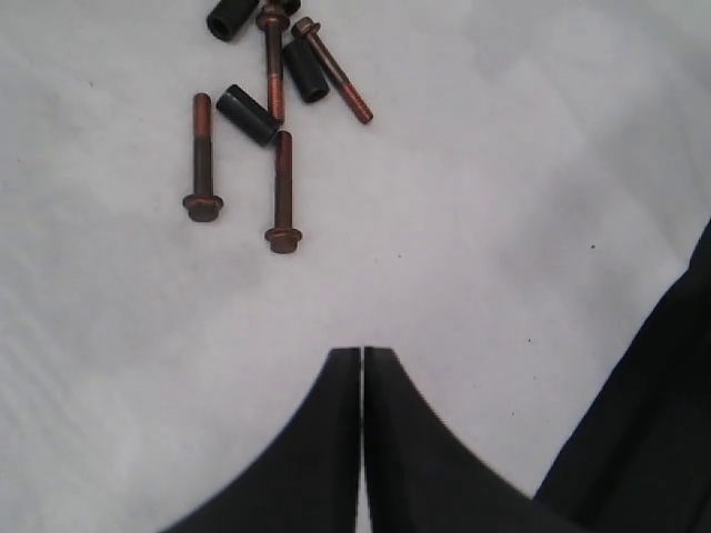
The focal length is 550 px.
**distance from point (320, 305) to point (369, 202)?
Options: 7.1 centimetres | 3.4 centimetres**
7.1 centimetres

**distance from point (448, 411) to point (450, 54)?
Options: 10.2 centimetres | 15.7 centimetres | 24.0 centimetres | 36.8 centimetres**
24.0 centimetres

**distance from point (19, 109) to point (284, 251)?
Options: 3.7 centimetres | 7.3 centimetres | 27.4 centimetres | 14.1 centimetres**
14.1 centimetres

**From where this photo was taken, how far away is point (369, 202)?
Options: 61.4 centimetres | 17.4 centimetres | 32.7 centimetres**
32.7 centimetres

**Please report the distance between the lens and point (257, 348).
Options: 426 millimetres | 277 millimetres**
277 millimetres

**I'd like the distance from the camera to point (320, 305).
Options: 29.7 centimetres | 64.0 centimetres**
29.7 centimetres

